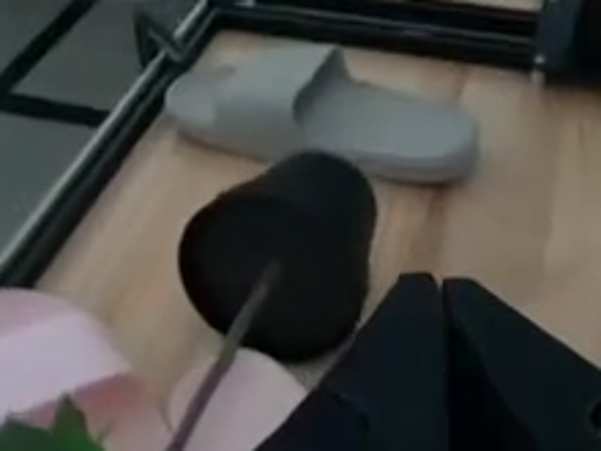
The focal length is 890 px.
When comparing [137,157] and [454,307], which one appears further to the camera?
[137,157]

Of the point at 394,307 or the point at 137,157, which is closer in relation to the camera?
the point at 394,307

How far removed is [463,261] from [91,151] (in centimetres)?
31.0

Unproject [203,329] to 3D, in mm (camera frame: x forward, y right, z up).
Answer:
(606, -64, -69)

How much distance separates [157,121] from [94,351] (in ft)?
0.995

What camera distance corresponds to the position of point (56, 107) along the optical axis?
7.339 ft

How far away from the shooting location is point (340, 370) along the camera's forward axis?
0.260ft

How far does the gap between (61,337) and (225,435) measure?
113 mm

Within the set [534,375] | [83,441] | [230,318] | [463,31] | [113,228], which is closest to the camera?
[534,375]

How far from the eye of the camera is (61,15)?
2.554 m

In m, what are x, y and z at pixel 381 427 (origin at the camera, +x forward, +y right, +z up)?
(0.068, 0.006, -0.015)

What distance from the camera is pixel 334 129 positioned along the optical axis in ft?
2.323

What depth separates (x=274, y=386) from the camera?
53.6 cm

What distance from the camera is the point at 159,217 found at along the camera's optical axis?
2.264ft

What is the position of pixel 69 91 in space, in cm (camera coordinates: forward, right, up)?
(227.9, -58.4, 34.2)

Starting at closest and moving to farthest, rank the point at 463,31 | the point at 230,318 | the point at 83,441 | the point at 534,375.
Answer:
the point at 534,375
the point at 83,441
the point at 230,318
the point at 463,31

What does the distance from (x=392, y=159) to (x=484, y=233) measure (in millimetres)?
93

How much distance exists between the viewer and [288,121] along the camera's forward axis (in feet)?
2.248

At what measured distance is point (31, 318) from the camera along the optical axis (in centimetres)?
56.0

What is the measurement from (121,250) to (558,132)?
1.211 ft

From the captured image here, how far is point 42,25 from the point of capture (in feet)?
8.266

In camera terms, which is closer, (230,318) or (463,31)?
(230,318)

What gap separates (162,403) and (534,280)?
0.266 m
